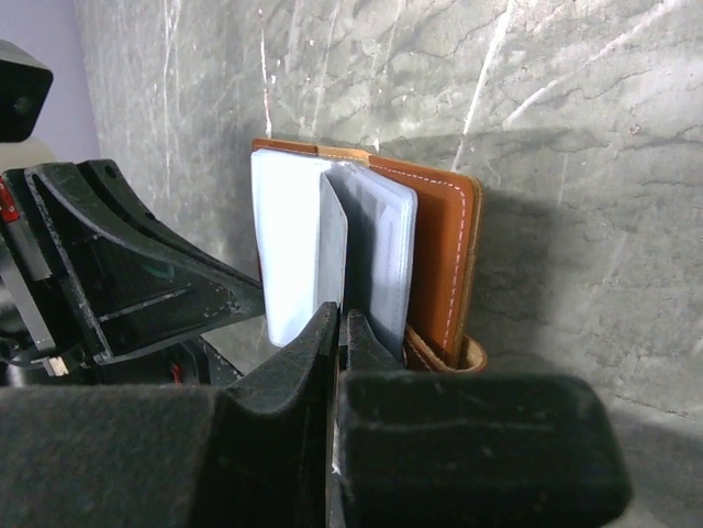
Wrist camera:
- the surface at (501,493) distance to camera: 1.1 in.
- larger camera distance the surface at (282,194) or the surface at (553,210): The surface at (282,194).
- farther from camera (the surface at (241,268) vs the surface at (288,359)): The surface at (241,268).
